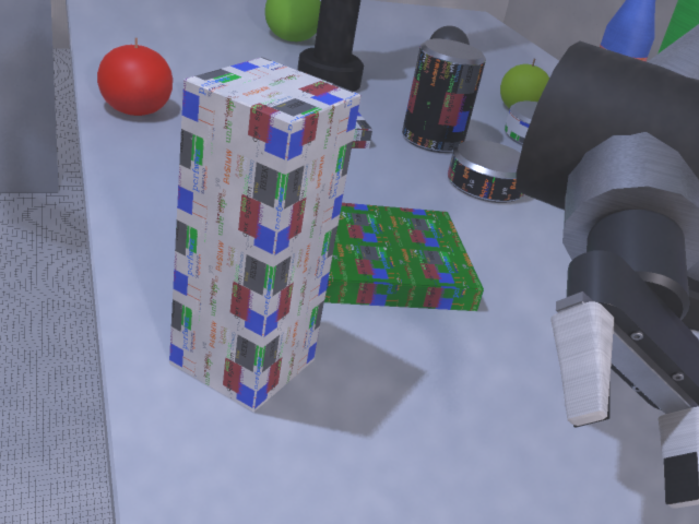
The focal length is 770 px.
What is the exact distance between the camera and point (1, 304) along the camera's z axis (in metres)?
1.649

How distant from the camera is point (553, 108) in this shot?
0.400 metres

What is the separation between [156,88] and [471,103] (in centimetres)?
33.7

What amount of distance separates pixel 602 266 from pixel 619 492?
20.9 centimetres

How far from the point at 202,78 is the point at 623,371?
25.5 centimetres

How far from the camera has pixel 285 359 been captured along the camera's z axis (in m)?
0.486

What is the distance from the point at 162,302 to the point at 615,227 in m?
0.328

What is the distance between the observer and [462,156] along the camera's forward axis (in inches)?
30.84

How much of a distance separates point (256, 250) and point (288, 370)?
10.8cm

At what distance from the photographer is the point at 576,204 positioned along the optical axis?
0.381 meters

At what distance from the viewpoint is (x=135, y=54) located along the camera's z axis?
0.780 meters

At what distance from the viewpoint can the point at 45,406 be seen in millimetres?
1425

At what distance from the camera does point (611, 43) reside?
931mm

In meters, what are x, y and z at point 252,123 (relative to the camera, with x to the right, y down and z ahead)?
(-0.049, -0.070, 0.388)

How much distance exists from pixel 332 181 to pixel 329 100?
50 mm

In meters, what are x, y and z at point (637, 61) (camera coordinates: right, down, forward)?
(0.157, -0.109, 0.413)

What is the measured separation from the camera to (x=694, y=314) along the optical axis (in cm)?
63.0

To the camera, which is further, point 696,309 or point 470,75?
point 470,75

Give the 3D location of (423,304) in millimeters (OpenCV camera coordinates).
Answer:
(58, 33, 601)
